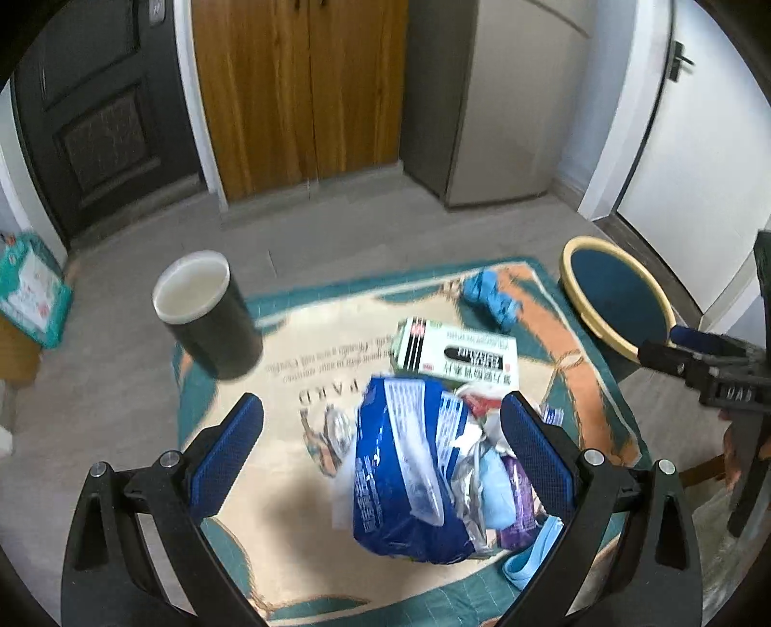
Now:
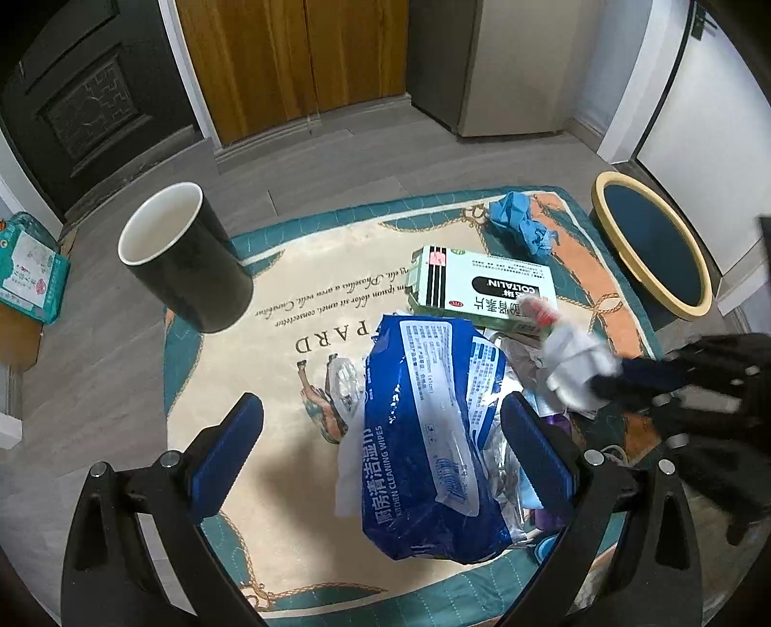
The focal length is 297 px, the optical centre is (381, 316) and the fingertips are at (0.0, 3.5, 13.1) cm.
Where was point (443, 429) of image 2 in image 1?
[416, 462]
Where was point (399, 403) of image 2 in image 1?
[382, 442]
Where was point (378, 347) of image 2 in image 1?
[367, 400]
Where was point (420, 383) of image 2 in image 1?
[398, 427]
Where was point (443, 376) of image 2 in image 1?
[416, 423]
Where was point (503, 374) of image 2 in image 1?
[465, 421]
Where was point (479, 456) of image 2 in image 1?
[446, 484]
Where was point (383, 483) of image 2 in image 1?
[370, 500]
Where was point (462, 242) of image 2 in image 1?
[440, 314]
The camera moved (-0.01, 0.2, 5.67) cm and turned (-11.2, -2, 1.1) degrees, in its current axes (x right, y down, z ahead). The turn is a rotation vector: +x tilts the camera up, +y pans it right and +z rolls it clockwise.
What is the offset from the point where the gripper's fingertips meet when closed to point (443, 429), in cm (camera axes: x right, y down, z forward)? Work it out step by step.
Same point in image 1: (416, 462)
Lens distortion: too large to triangulate
Depth ~ 14.3 cm
Right of the camera ~ 3.2 cm
Down from the camera ~ 5.8 cm
From the fingertips = (right, down, depth) - fingertips = (3.2, 5.8, 14.3) - (0.0, 3.5, 13.1) = (3.2, 2.3, 1.2) cm
Is that point where the fingertips would close? no
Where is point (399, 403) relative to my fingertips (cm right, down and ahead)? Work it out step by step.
Same point in image 1: (382, 442)
Lens distortion: too large to triangulate
Depth ~ 15.0 cm
Right of the camera = (x - centre x) * depth / focal length = (399 - 381) * 15.0 / 297 = 0.9 cm
Down from the camera = (y - centre y) * depth / focal length = (403 - 316) * 15.0 / 297 = 4.4 cm
From the fingertips = (right, down, depth) - fingertips = (0.9, 4.4, 15.0) - (0.0, 3.5, 13.1) = (0.9, 0.9, 1.9) cm
Is that point where the fingertips would close? no
